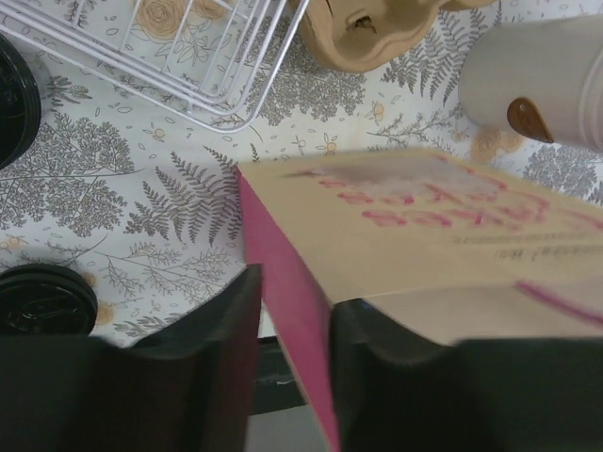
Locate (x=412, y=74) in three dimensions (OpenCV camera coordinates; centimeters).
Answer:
(11.8, -15.5, 36.7)

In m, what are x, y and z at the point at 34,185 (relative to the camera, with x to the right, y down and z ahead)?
(-0.217, -0.037, 0.305)

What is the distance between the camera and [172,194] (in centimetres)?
34.4

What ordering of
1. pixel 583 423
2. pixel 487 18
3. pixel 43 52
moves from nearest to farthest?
pixel 583 423 < pixel 43 52 < pixel 487 18

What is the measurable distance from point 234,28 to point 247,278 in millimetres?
258

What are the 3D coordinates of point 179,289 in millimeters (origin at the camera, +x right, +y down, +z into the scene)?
(-120, 63, 386)

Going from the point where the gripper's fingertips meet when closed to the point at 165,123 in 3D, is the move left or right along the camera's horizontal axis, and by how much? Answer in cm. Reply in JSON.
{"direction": "left", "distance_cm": 11.0}

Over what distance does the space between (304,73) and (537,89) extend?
198 millimetres

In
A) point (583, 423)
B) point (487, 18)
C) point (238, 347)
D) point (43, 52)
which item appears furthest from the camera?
point (487, 18)

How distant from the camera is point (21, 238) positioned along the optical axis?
0.319 m

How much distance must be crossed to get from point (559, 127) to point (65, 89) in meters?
0.401

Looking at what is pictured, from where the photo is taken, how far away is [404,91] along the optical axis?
0.373 metres

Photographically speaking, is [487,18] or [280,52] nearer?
[280,52]

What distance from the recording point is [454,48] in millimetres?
370

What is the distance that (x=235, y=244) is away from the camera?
0.385m

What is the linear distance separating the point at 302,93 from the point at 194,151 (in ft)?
0.371

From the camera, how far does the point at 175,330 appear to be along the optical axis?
0.082m

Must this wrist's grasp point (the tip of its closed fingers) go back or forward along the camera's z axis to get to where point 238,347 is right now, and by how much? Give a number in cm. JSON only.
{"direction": "back", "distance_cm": 6.5}

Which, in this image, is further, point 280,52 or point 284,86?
point 284,86

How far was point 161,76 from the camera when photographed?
30.2cm

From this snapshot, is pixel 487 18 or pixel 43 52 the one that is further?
pixel 487 18

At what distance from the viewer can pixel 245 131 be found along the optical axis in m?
0.341

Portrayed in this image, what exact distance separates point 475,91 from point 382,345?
14.89 inches

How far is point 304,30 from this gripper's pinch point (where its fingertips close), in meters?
0.202

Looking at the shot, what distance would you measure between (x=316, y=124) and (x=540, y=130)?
0.201m

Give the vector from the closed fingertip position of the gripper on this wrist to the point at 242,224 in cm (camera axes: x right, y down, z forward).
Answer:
(-5.1, -2.3, 22.8)

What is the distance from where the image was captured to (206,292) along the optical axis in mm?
398
